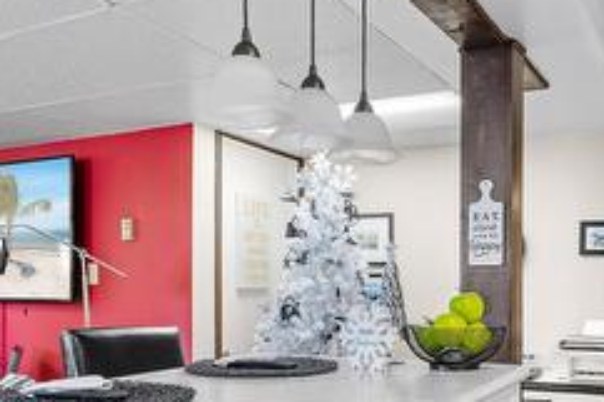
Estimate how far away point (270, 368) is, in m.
1.62
